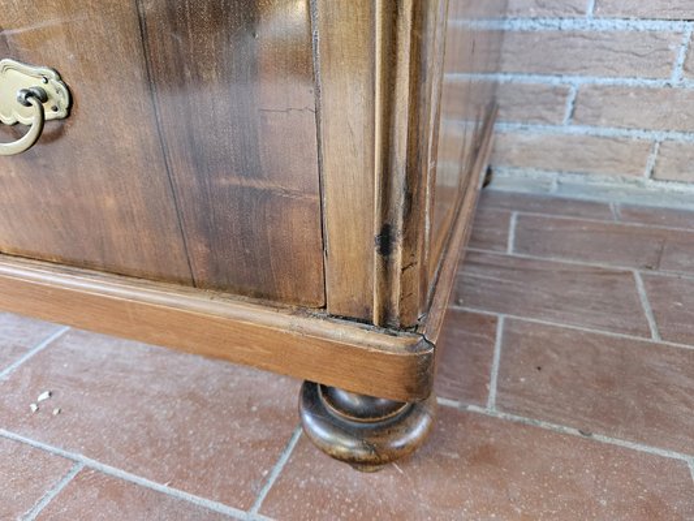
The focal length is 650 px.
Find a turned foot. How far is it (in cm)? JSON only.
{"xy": [363, 425], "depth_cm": 49.5}
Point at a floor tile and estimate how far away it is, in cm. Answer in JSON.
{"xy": [551, 293], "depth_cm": 74.7}
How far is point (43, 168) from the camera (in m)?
0.478
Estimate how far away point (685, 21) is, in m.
0.865
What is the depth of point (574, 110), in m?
0.977
